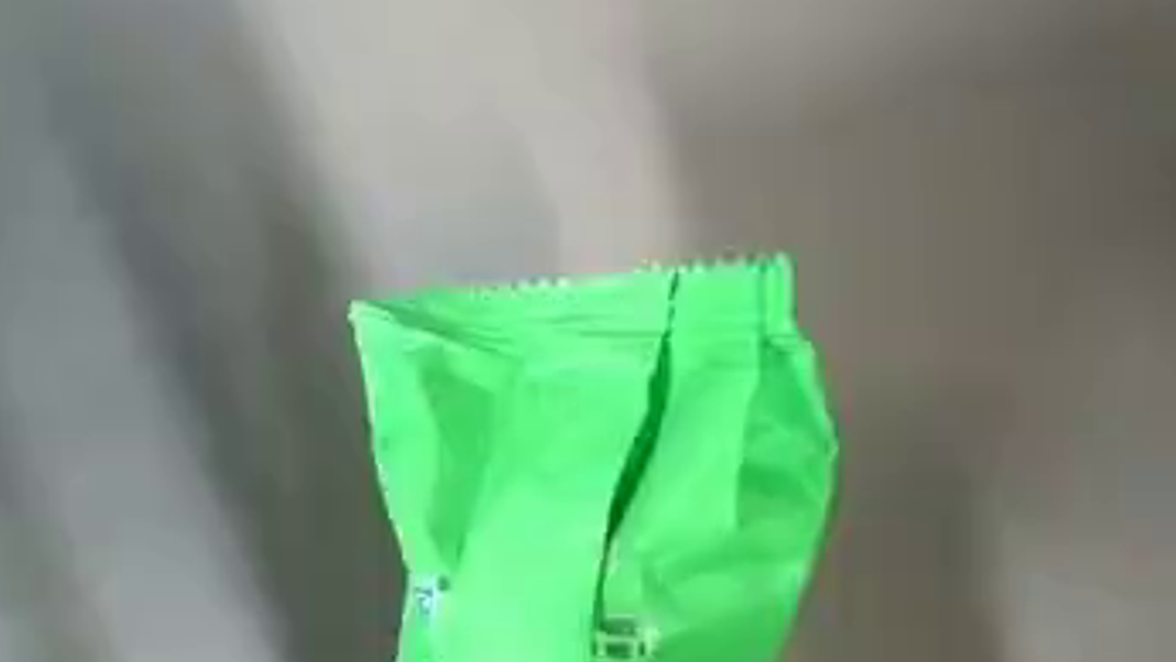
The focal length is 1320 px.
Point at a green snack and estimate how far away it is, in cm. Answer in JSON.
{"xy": [601, 448], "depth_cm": 14.2}
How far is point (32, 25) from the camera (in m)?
0.223
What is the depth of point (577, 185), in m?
0.211
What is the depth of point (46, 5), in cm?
22.1
